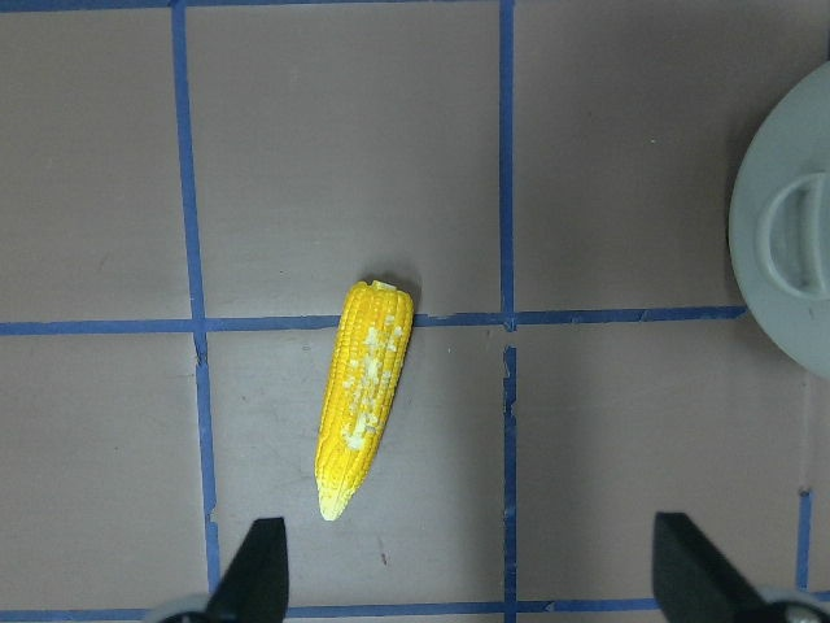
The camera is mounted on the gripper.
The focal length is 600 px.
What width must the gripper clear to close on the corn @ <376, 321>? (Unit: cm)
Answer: 4.8
